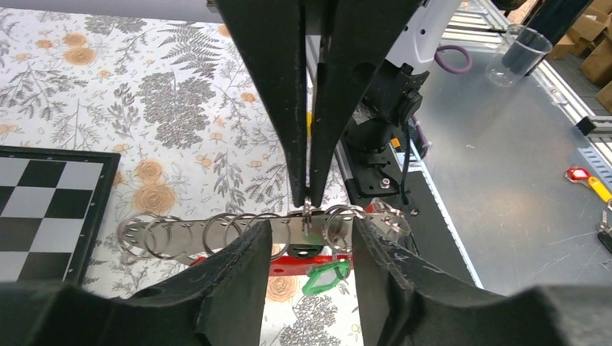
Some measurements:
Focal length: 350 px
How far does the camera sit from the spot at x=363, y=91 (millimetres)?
113 mm
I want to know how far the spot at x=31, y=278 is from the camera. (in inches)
12.1 in
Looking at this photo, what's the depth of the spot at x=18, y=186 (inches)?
14.0 in
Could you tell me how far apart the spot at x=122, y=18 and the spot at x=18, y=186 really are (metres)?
0.360 m
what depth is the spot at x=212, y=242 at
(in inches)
6.5 in
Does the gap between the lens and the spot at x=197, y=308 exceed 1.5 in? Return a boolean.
true
